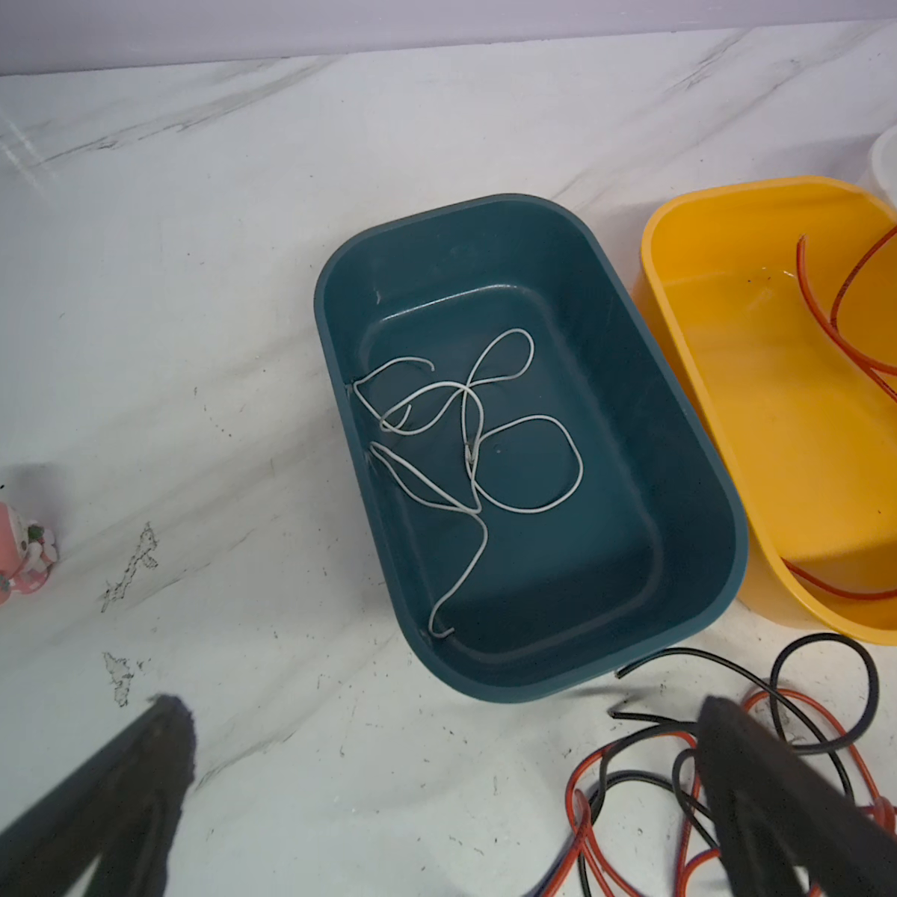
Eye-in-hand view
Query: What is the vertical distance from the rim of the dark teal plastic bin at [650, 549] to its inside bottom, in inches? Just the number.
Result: 2.4
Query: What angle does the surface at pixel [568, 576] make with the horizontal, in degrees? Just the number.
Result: 1
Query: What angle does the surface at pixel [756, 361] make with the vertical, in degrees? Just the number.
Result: 88
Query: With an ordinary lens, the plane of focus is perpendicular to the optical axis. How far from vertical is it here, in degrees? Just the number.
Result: 68
